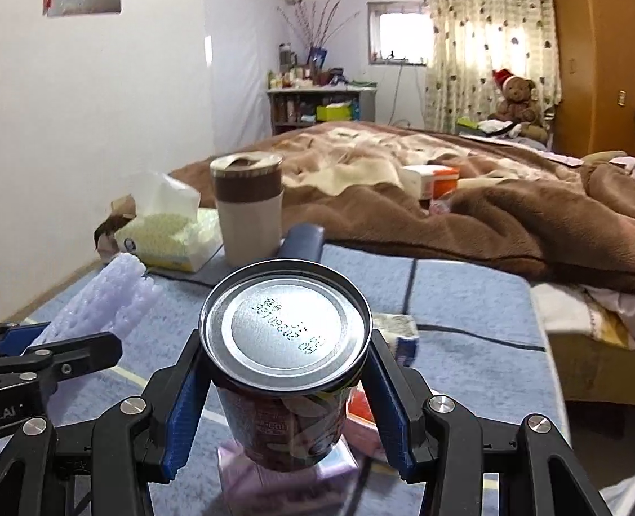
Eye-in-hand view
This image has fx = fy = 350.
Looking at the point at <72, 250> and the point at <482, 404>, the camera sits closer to the point at <482, 404>.
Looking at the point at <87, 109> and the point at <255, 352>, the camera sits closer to the point at <255, 352>.
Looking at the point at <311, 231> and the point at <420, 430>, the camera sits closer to the point at <420, 430>.
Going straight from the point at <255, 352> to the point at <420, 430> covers 49 mm.
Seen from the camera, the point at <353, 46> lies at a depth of 2368 mm.
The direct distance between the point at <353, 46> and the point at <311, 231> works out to 2515 mm.
